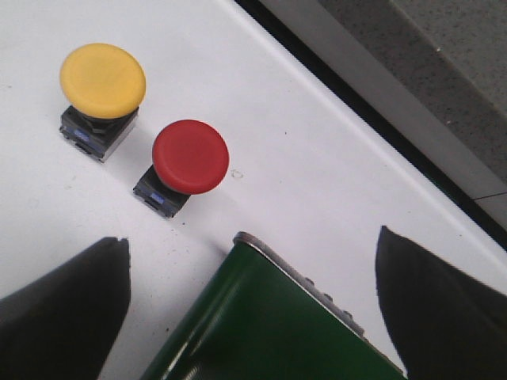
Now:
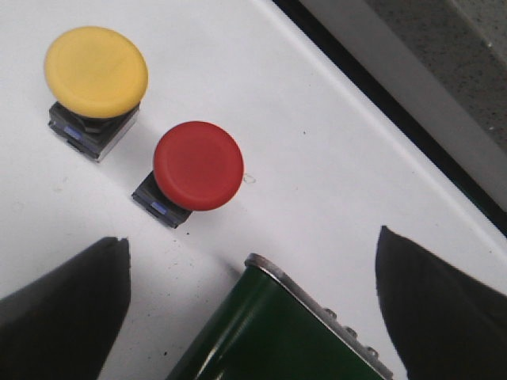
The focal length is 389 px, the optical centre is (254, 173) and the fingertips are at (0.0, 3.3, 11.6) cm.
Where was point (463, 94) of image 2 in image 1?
[421, 93]
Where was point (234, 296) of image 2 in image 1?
[222, 271]
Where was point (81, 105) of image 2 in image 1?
[91, 107]
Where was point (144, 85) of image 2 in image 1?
[143, 90]
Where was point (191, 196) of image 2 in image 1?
[185, 182]
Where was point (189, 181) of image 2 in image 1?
[183, 169]
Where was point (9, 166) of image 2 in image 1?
[25, 167]
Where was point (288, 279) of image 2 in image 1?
[271, 251]
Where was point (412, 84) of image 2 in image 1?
[379, 87]
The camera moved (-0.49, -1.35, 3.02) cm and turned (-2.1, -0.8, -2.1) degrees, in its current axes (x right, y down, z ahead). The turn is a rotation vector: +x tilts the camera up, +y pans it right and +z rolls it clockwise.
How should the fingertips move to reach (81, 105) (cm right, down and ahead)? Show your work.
Match in image 1: (91, 107)
Lens distortion: small
With the camera's turn undone = (91, 107) rotated by (2.1, 0.8, 2.1) degrees = (99, 87)
Disparity in x = 99 - 81 = 18 px
Pixels from centre = 99 - 254 = -155 px
Depth = (focal length * move right - pixels from centre * move ahead) / disparity = (389 * (-0.49) - (-155) * 3.02) / 18 = (-190.61 - (-468.1)) / 18 = 277.49 / 18 = 15.4 cm
Right of the camera = (x - centre x) * depth / focal length = (81 - 254) * 15.4 / 389 = -6.8 cm
Down from the camera = (y - centre y) * depth / focal length = (105 - 173) * 15.4 / 389 = -2.7 cm
From the fingertips = (right, down, depth) - fingertips = (-6.8, -2.7, 15.4) - (0.0, 3.3, 11.6) = (-6.8, -6.0, 3.8) cm
Between the fingers? no
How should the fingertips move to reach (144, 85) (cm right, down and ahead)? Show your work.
Match in image 1: (143, 90)
Lens distortion: small
With the camera's turn undone = (143, 90) rotated by (2.1, 0.8, 2.1) degrees = (151, 71)
Disparity in y = 71 - 85 = -14 px
Pixels from centre = 71 - 173 = -102 px
Depth = (focal length * move down - pixels from centre * move ahead) / disparity = (389 * (-1.35) - (-102) * 3.02) / (-14) = (-525.15 - (-308.04)) / (-14) = -217.11 / (-14) = 15.5 cm
Right of the camera = (x - centre x) * depth / focal length = (144 - 254) * 15.5 / 389 = -4.4 cm
Down from the camera = (y - centre y) * depth / focal length = (85 - 173) * 15.5 / 389 = -3.5 cm
From the fingertips = (right, down, depth) - fingertips = (-4.4, -3.5, 15.5) - (0.0, 3.3, 11.6) = (-4.4, -6.8, 3.9) cm
Between the fingers? no
